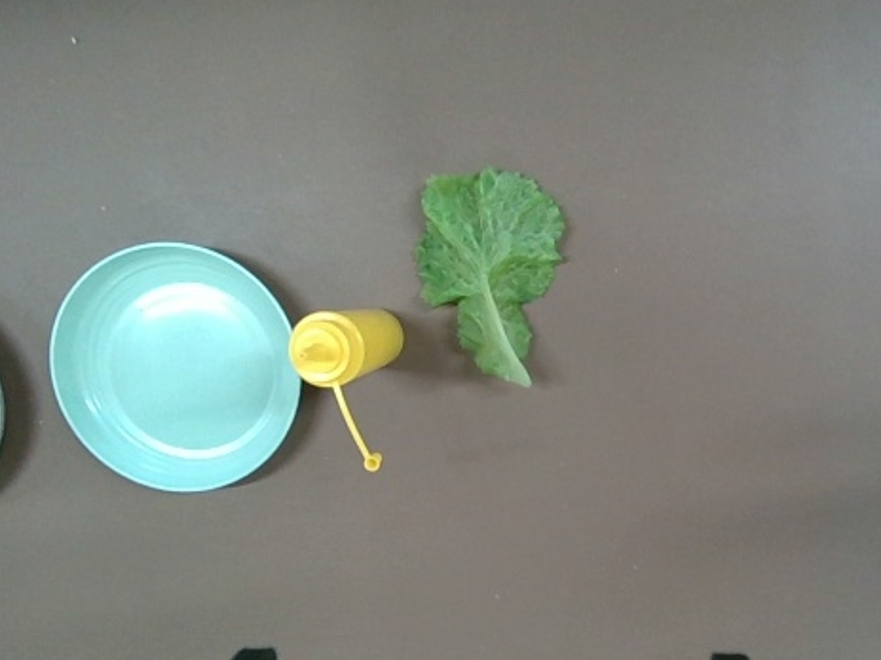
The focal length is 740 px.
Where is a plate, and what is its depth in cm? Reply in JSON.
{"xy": [175, 382], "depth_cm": 59.5}
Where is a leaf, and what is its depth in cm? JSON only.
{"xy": [488, 249], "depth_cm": 56.7}
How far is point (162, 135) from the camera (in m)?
0.571
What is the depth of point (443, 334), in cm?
59.7
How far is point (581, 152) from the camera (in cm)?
57.3
